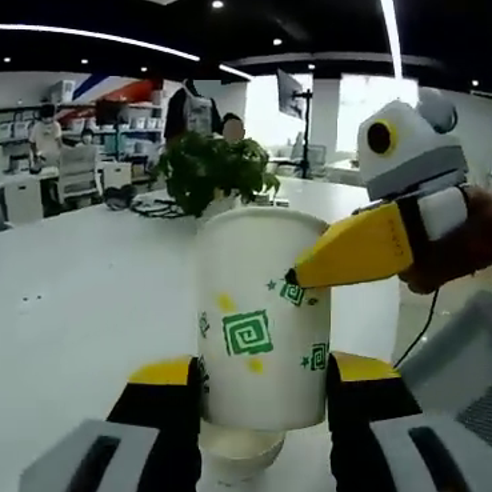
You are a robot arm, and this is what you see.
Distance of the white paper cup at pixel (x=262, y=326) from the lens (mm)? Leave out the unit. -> 90
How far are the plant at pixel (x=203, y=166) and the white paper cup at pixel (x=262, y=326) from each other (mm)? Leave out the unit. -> 701
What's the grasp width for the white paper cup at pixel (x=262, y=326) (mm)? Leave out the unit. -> 50
